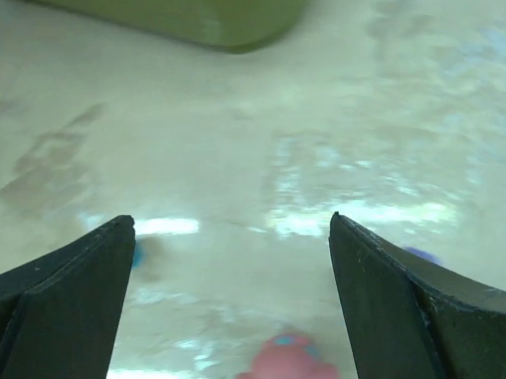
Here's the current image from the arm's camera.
How much space is there between your fingertips and the red toy?
approximately 4.3 in
